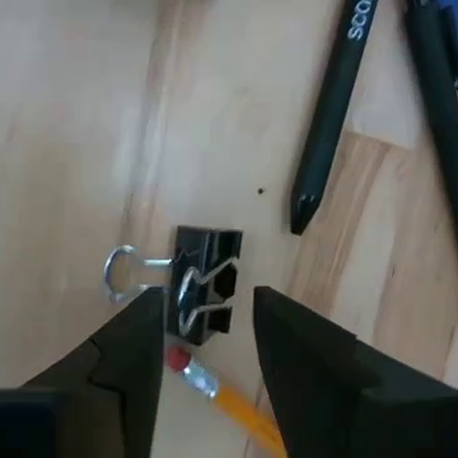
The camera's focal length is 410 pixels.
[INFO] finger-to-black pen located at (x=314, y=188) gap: 54 millimeters
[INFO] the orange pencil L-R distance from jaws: right: 8 millimeters
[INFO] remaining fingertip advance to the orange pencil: 13 millimeters
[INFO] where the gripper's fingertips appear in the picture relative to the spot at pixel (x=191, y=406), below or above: above
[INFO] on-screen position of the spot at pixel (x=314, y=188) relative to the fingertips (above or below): above
